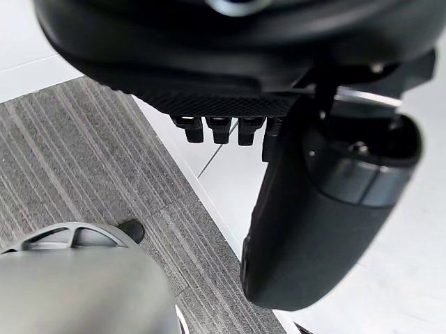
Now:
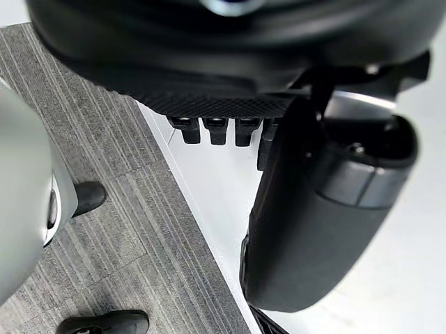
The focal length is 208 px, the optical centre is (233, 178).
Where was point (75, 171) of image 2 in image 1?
[115, 215]
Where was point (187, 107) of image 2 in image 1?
on the gripper
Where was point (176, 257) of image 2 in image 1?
[217, 286]
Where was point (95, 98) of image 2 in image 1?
[125, 144]
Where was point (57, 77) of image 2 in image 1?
[89, 130]
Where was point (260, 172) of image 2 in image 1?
hidden
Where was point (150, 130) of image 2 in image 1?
[177, 165]
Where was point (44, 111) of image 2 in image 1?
[81, 163]
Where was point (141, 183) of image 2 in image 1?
[174, 217]
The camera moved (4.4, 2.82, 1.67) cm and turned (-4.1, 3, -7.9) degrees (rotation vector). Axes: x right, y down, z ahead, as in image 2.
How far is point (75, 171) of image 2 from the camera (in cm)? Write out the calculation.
In image 1: (115, 215)
Lens distortion: small
With the camera's turn undone = (115, 215) rotated by (4.1, -3, 7.9) degrees = (98, 183)
Shift in x = 98 - 75 = 23 px
Pixels from centre = 98 - 233 = -135 px
Depth = (focal length * move right - pixels from centre * move ahead) / shift = (208 * 4.4 - (-135) * 1.67) / 23 = (915.2 - (-225.45)) / 23 = 1140.65 / 23 = 49.6 cm
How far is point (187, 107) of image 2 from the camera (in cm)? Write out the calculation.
In image 1: it moves with the camera, so can't triangulate
Estimated depth ~ 7.8 cm
